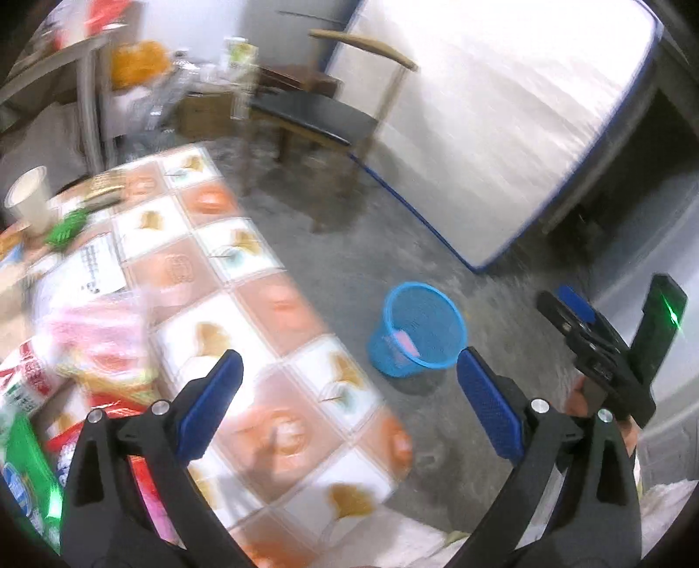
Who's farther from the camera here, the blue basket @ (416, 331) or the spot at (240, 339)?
The blue basket @ (416, 331).
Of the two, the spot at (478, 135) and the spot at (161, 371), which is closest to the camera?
The spot at (161, 371).
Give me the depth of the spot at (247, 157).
~89.8 cm.
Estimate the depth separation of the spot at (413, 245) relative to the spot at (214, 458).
~103.4 cm.
